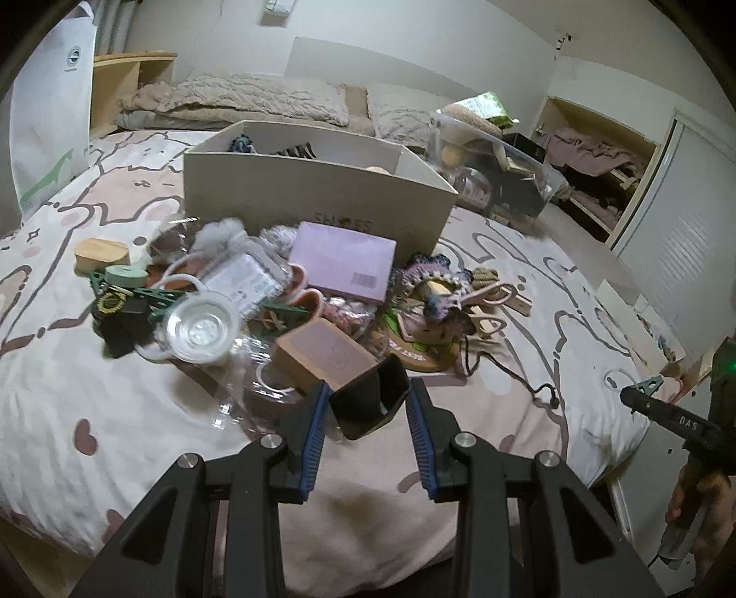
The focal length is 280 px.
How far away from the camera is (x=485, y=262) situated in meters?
0.453

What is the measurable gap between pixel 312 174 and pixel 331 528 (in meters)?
0.297

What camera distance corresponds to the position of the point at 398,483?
0.539 feet

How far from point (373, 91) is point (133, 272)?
1.193 m

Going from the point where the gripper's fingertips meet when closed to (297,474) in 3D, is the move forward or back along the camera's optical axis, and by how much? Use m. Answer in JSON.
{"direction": "back", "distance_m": 0.061}

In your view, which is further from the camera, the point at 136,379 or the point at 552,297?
the point at 552,297

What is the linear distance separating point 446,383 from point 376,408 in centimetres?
14.5

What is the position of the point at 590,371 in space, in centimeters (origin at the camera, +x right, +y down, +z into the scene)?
(32.5, 8.1, 30.6)

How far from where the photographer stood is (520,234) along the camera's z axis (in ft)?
2.100

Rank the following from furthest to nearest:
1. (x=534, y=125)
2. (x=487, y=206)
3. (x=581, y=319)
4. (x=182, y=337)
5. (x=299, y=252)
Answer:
(x=534, y=125)
(x=487, y=206)
(x=581, y=319)
(x=299, y=252)
(x=182, y=337)

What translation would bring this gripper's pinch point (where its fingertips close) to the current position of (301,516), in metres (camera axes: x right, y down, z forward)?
(-0.037, 0.085, 0.004)

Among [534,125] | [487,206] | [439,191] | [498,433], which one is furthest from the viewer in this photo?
[534,125]

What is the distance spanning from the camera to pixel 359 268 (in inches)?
10.12

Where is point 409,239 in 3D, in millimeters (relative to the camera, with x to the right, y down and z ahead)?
(54, -91, 329)

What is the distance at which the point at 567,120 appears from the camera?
43.81 inches

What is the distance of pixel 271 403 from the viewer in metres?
0.167

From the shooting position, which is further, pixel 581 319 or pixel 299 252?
pixel 581 319

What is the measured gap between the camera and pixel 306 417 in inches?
3.69

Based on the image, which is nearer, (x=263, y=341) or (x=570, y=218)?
(x=263, y=341)

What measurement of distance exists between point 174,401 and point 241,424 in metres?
0.054

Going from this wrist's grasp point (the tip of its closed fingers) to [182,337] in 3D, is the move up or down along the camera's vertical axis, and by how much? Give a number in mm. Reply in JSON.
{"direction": "up", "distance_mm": 20}

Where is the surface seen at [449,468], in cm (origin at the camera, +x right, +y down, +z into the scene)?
(2.4, 4.4, 7.1)

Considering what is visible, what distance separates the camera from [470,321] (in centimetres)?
22.6

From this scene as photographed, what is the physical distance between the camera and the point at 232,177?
241 mm

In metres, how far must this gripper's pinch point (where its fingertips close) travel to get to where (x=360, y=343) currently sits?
0.119

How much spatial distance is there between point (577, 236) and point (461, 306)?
3.315 ft

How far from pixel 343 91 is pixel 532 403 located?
1.277m
